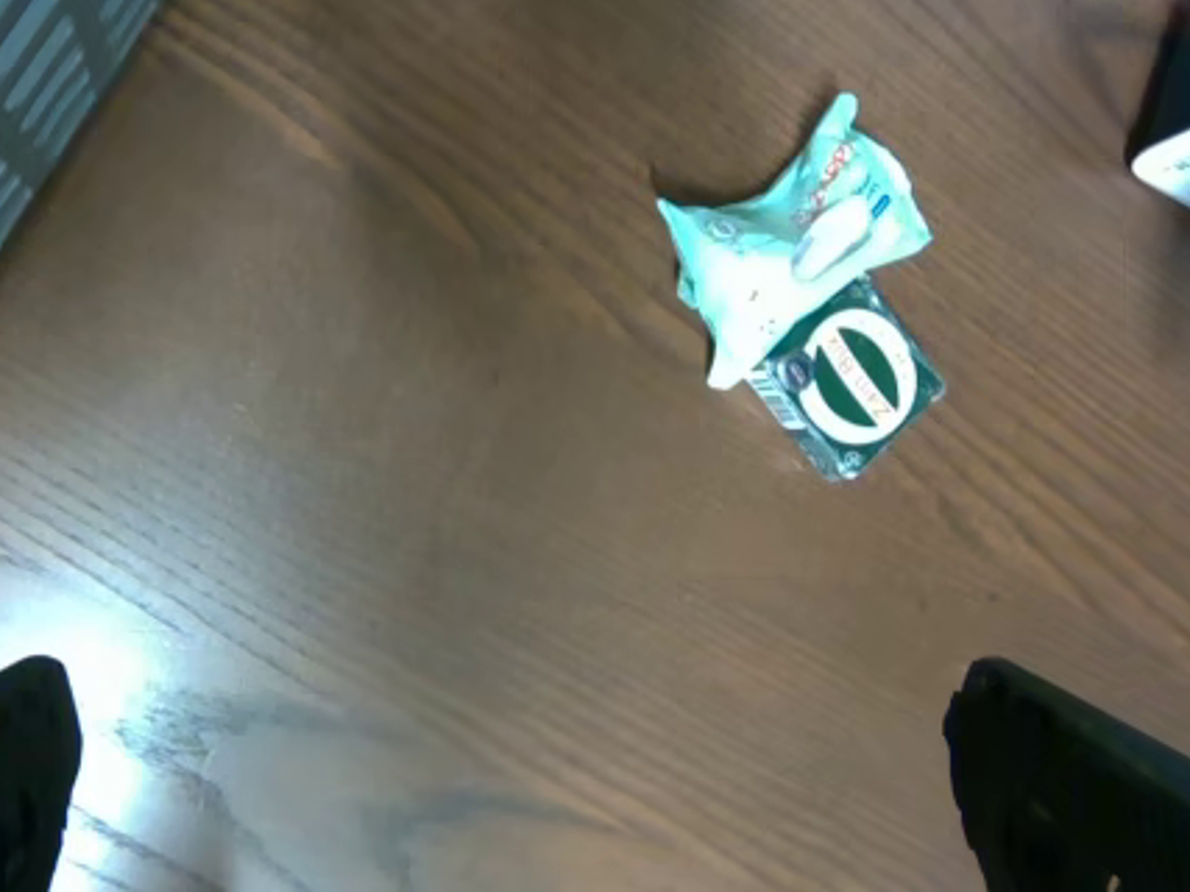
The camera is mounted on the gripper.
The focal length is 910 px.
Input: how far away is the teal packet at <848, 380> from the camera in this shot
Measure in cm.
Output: Approx. 37.5 cm
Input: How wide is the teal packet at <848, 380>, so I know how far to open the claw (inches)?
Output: Approx. 2.6 in
